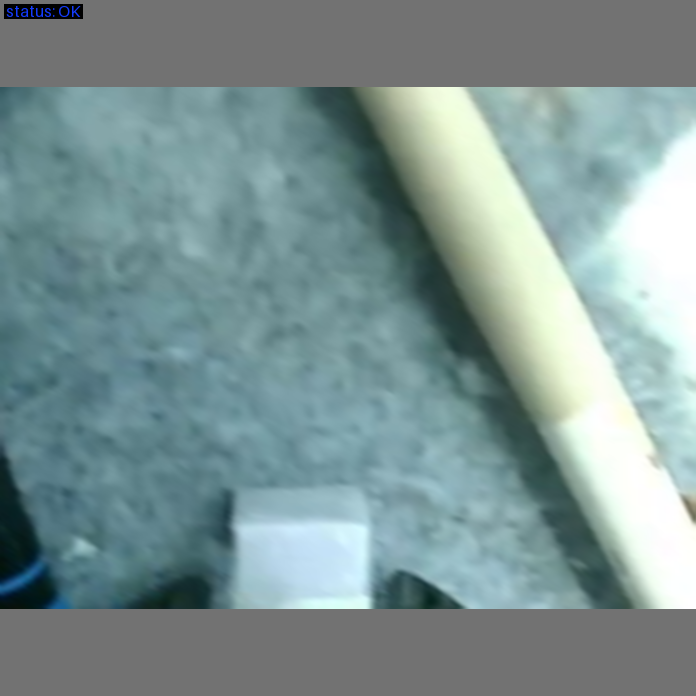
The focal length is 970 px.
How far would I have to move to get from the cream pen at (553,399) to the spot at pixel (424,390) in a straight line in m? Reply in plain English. Straight-line distance, the cream pen at (553,399) to the spot at pixel (424,390): 0.016 metres.
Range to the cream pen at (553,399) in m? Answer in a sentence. The distance from the camera to the cream pen at (553,399) comes out to 0.114 metres.
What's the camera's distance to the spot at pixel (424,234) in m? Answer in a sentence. Judging by eye, the spot at pixel (424,234) is 0.117 metres from the camera.
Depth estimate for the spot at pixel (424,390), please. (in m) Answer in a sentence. The distance between the lens and the spot at pixel (424,390) is 0.120 metres.
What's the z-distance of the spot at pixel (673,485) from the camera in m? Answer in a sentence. From the lens, the spot at pixel (673,485) is about 0.118 metres away.
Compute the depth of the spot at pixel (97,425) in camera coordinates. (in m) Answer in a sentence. Looking through the camera, the spot at pixel (97,425) is about 0.116 metres away.
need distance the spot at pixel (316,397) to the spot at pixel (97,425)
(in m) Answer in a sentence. Measured in 3D, the distance from the spot at pixel (316,397) to the spot at pixel (97,425) is 0.027 metres.
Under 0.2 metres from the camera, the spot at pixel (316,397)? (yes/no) Yes
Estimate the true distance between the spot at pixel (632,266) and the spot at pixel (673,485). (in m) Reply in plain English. Straight-line distance, the spot at pixel (632,266) to the spot at pixel (673,485): 0.027 metres.
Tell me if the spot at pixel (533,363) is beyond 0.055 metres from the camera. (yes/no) Yes
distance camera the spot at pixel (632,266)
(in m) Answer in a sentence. The spot at pixel (632,266) lies at roughly 0.120 metres from the camera.
